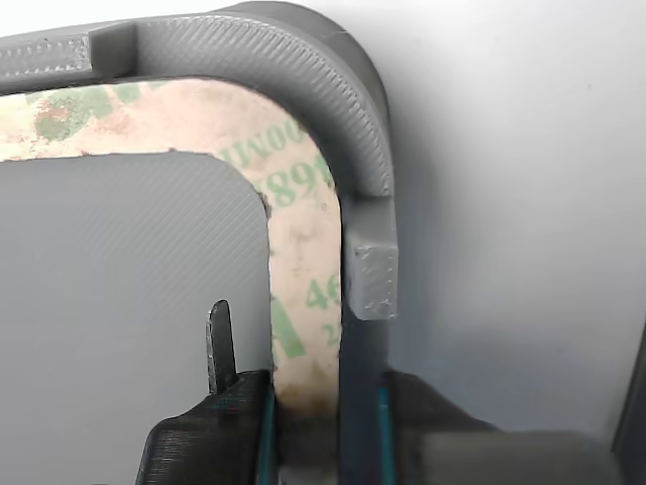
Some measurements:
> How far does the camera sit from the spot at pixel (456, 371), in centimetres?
The spot at pixel (456, 371) sits about 19.3 cm away.
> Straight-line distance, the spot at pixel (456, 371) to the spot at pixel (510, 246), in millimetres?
approx 41 mm
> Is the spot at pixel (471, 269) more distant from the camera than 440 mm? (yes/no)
no
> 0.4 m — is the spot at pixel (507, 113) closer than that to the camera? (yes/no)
yes
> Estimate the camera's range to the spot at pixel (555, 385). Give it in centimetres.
19.4 cm.
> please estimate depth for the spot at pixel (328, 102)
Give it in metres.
Roughly 0.111 m from the viewpoint.
